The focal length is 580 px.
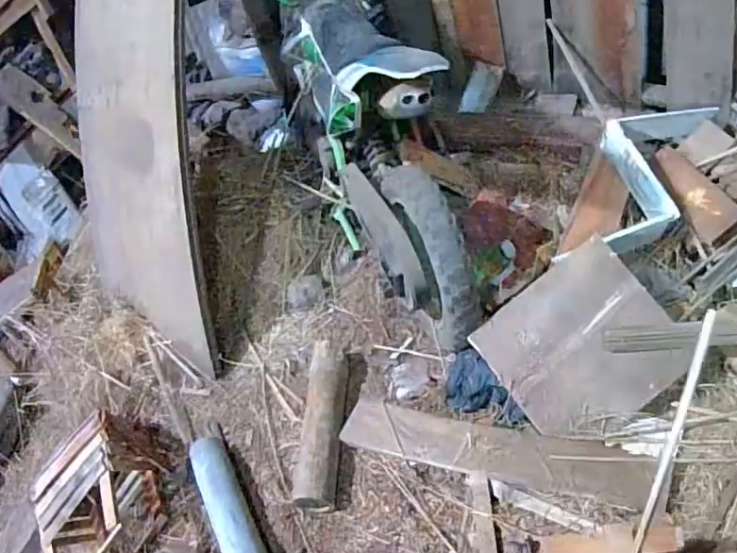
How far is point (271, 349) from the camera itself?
131.9 cm

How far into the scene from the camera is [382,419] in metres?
1.046

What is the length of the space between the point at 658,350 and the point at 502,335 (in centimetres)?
27.1

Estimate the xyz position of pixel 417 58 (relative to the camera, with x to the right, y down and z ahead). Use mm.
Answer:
(51, -317, 813)

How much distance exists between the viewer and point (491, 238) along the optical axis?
47.42 inches

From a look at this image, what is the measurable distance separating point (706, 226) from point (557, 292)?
0.384m

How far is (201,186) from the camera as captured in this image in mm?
1609

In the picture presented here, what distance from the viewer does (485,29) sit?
4.622 ft

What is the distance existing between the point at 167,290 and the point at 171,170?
0.288m

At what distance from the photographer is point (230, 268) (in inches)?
56.55

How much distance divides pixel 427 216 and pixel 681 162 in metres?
0.621

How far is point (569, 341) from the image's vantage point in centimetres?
91.7

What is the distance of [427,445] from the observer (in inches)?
38.04

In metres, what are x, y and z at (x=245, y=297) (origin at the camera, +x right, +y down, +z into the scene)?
(-0.307, 0.041, 1.411)

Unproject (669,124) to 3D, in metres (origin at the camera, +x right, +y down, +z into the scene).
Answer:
(0.653, -0.373, 1.172)

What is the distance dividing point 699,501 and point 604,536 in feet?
0.758

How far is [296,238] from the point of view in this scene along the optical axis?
144.4cm
